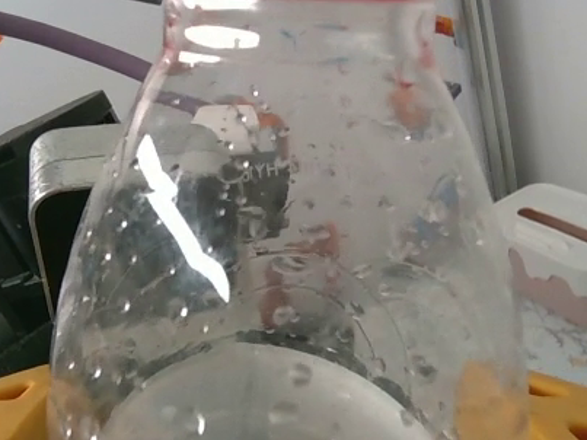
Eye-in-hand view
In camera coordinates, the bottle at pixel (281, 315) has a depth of 3 inches.
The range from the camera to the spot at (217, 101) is 3 inches.
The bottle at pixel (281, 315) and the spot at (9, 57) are 25 inches apart.
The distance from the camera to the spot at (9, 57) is 23 inches.
